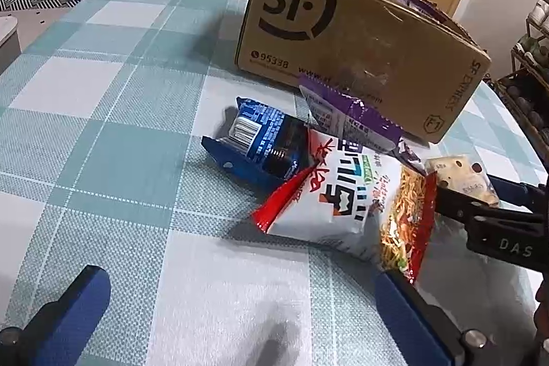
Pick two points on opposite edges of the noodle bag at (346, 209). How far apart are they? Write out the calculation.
Real span: about 6.4 cm
Edges: (334, 247), (367, 148)
Span in pixels = sqrt((367 - 334)^2 + (247 - 148)^2) = 104 px
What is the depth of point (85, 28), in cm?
32.9
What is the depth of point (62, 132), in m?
0.218
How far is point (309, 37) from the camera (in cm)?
26.1
